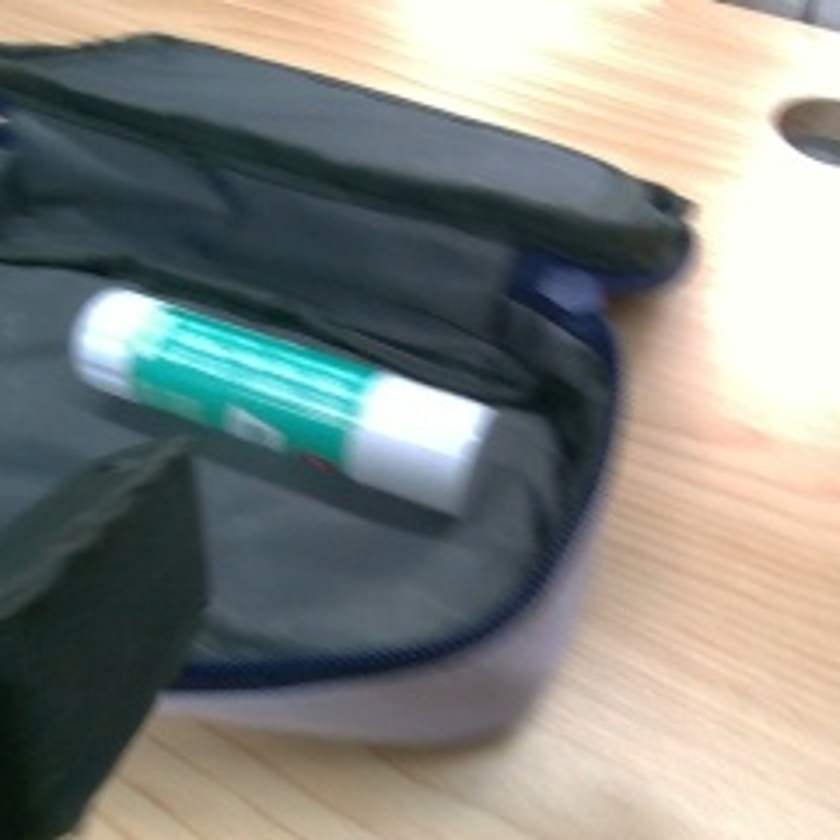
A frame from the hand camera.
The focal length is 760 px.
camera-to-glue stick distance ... 168 mm
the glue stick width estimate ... 24 mm
